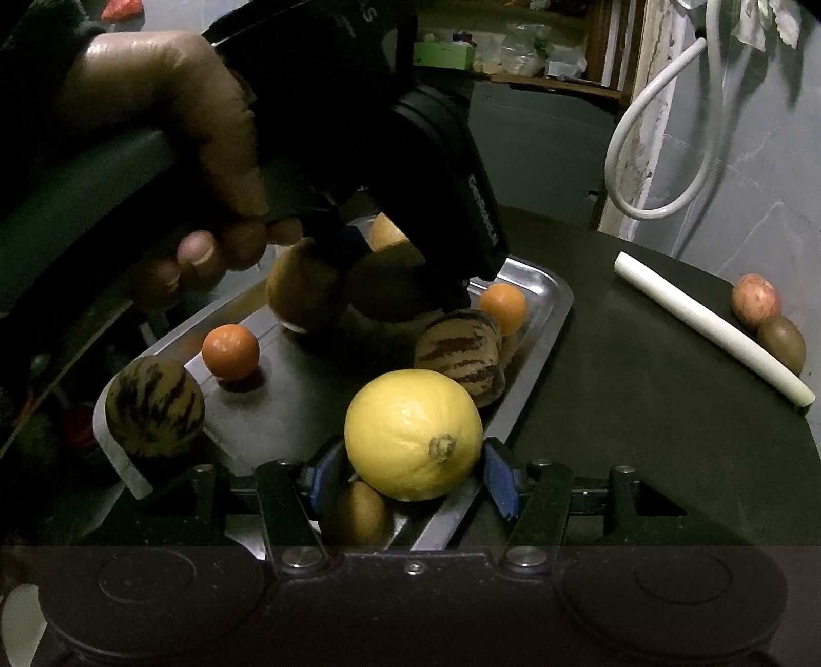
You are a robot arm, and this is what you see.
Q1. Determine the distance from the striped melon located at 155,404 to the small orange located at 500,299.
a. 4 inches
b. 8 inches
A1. b

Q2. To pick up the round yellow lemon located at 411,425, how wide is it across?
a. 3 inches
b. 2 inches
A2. b

